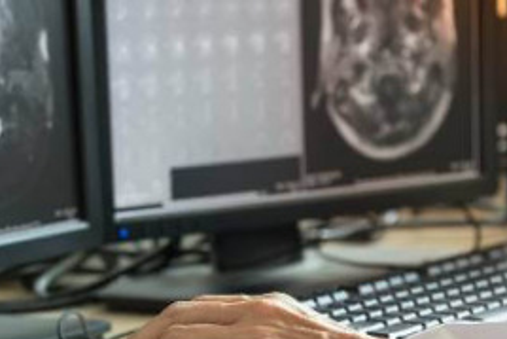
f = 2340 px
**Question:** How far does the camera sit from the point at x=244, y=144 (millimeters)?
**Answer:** 1879 millimeters

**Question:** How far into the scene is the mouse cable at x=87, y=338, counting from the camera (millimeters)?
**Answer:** 1679 millimeters

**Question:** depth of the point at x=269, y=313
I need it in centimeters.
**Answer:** 146.4 centimeters

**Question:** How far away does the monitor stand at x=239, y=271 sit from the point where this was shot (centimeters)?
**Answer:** 192.4 centimeters

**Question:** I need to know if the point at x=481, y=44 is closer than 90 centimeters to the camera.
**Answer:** nope

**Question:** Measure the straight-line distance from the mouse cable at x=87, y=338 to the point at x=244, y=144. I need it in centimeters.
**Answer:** 27.7 centimeters

